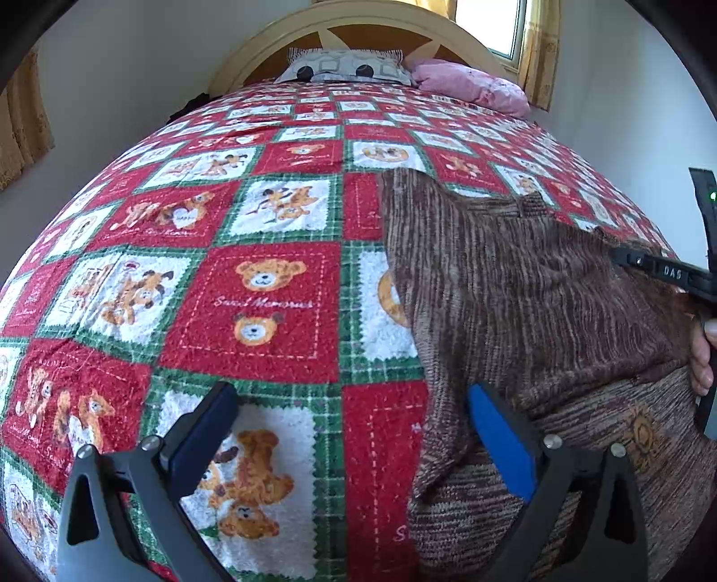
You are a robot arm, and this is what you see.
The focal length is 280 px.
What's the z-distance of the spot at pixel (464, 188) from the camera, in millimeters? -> 235 millimeters, roughly.
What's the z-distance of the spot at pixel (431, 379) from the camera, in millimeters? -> 105 millimeters, roughly.
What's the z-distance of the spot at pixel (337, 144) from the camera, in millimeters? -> 282 millimeters, roughly.
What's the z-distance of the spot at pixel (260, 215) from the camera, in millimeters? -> 194 millimeters, roughly.
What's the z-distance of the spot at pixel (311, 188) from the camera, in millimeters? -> 218 millimeters, roughly.
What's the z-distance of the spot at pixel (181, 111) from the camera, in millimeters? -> 994 millimeters, roughly.
